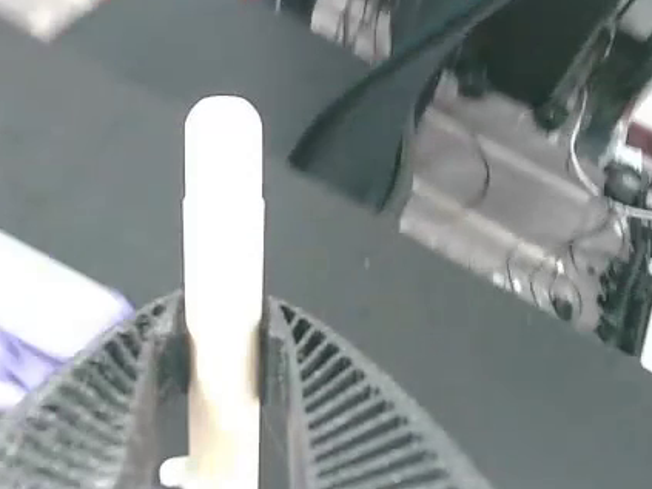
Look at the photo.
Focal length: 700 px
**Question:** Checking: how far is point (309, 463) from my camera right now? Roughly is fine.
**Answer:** roughly 9 centimeters

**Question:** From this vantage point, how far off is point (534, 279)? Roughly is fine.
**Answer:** roughly 161 centimeters

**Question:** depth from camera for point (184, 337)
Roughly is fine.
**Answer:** roughly 13 centimeters

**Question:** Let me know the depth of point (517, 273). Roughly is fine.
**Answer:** roughly 161 centimeters

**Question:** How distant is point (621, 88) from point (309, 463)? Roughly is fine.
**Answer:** roughly 197 centimeters

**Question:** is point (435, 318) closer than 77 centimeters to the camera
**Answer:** yes

